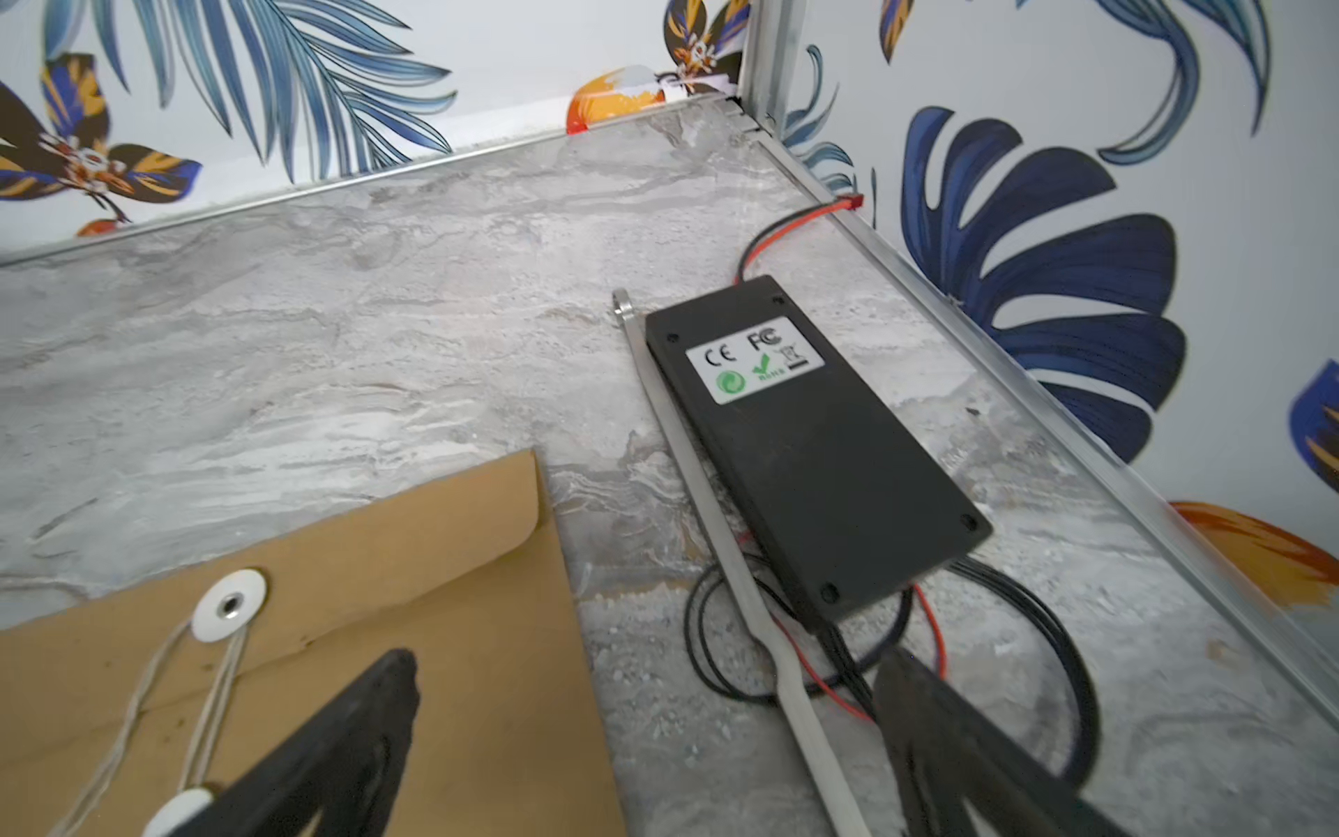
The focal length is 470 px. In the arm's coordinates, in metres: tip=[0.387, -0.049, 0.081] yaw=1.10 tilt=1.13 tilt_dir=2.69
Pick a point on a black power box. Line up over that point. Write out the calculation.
Black power box: pixel (810, 441)
Going straight down, the gripper lands at: (657, 726)
Error right in the image ≈ 0.061 m
Error up in the image ≈ 0.087 m
Image right, in the arm's axes = (cos(yaw), sin(yaw)) = (cos(1.10), sin(1.10)) = (0.454, 0.891)
Image up, in the arm's axes = (-sin(yaw), cos(yaw)) = (-0.891, 0.454)
Move = error right × image right + error up × image up = 0.061 × (0.454, 0.891) + 0.087 × (-0.891, 0.454) = (-0.050, 0.094) m
Target = tip + move = (0.387, -0.049) + (-0.050, 0.094) = (0.337, 0.045) m
Distance to move = √((-0.050)² + 0.094²) = 0.106 m
Lined up to begin with (within 0.02 m)? 0.106 ≥ 0.02, so no
